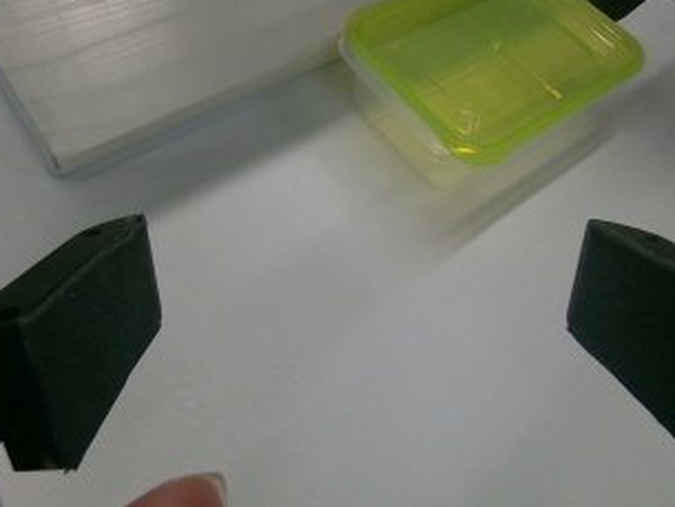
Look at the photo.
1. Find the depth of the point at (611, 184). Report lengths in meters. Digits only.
0.284
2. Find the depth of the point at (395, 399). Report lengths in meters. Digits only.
0.207
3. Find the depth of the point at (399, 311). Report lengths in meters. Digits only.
0.227
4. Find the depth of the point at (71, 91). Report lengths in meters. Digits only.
0.249
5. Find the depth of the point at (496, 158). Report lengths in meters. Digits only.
0.216
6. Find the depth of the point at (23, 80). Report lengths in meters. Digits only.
0.250
